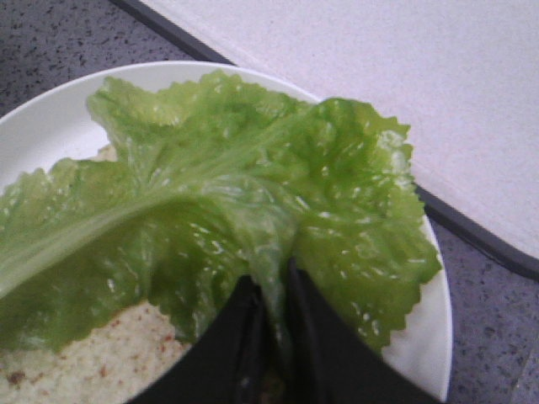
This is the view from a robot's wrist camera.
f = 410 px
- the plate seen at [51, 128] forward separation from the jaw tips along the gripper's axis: 7 cm
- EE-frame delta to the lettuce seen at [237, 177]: 1 cm to the left, 3 cm up, 2 cm forward
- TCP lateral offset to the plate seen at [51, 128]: 9 cm to the left
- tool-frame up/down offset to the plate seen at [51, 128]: 4 cm up
